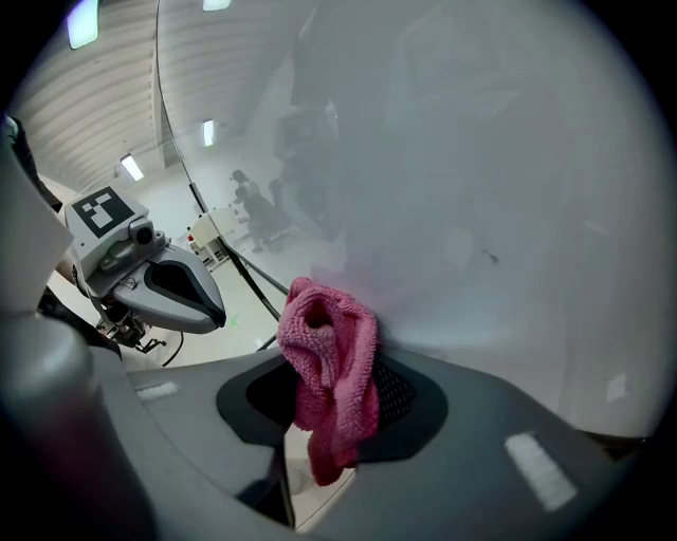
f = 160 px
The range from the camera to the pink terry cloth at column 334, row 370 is 8 cm.
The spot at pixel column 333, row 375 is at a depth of 8 cm.
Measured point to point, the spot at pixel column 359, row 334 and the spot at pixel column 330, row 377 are 3 cm apart.
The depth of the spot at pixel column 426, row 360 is 7 cm.
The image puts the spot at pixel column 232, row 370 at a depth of 6 cm.
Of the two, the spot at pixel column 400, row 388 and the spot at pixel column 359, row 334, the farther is the spot at pixel column 359, row 334.
